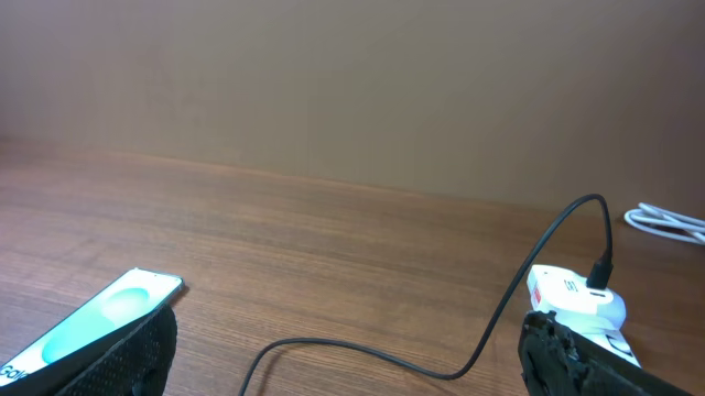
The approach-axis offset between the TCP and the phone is 8.3 in.
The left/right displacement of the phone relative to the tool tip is 8.1 in to the left.
